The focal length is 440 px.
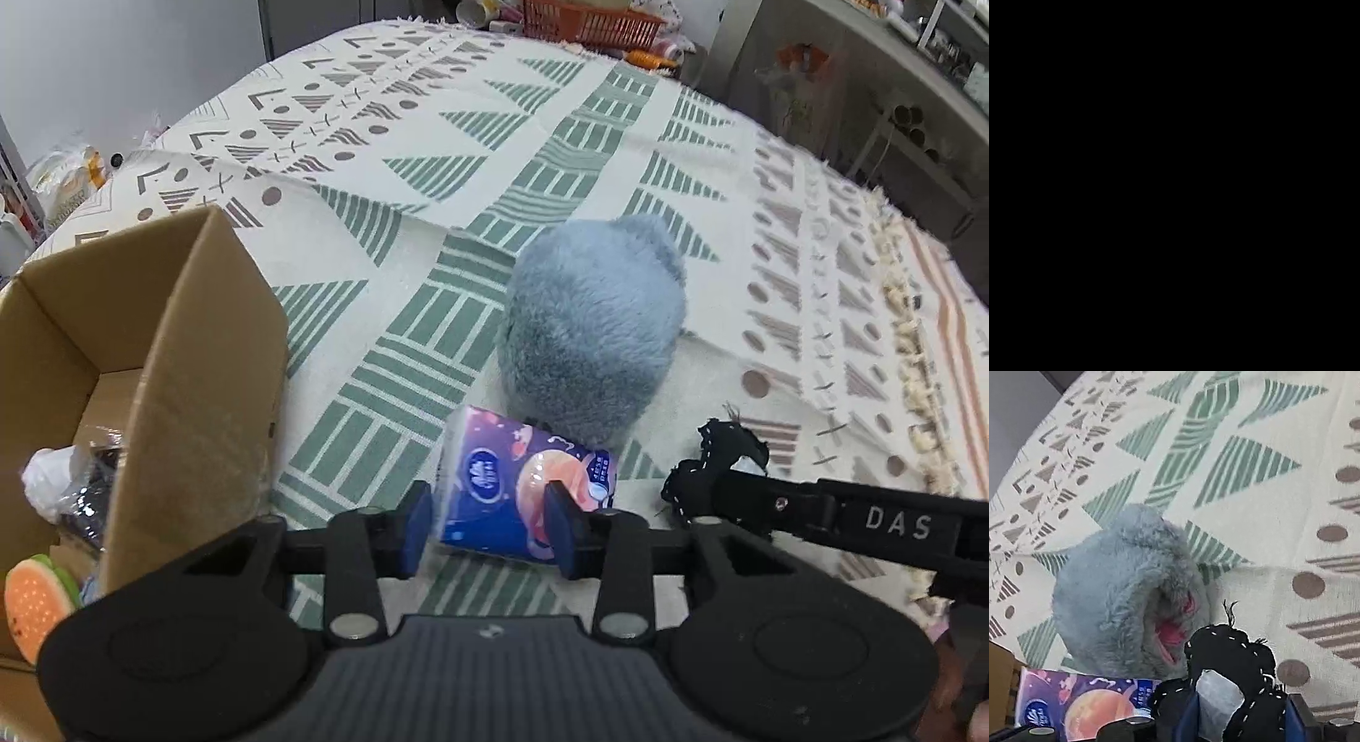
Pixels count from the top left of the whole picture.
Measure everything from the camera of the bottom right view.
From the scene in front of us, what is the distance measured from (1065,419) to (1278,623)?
520 millimetres

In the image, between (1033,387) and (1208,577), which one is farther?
(1033,387)

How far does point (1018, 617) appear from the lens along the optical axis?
41.9cm

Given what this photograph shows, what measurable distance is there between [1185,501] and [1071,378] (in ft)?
4.922

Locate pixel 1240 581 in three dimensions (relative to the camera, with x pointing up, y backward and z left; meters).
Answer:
(-0.014, -0.253, -0.038)

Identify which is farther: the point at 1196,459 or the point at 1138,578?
the point at 1196,459

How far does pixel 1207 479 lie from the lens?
1.066 feet

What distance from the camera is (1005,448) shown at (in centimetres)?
155.3

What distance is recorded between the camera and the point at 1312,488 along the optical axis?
10.48 inches

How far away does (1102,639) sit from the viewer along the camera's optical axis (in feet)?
0.703

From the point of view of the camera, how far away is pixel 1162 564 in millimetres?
231

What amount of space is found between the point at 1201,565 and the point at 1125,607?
77mm

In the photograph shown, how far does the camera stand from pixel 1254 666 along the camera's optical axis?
0.137 m

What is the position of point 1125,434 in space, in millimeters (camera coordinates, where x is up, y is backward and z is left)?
(136, -484, 57)

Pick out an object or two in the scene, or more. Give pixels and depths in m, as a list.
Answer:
- tissue pack [1086, 705]: 0.194 m
- black stitched fabric toy [1238, 678]: 0.137 m

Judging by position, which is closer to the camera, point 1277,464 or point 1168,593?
point 1168,593

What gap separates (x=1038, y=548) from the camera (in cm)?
46.5

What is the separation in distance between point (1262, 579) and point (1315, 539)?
0.038 m
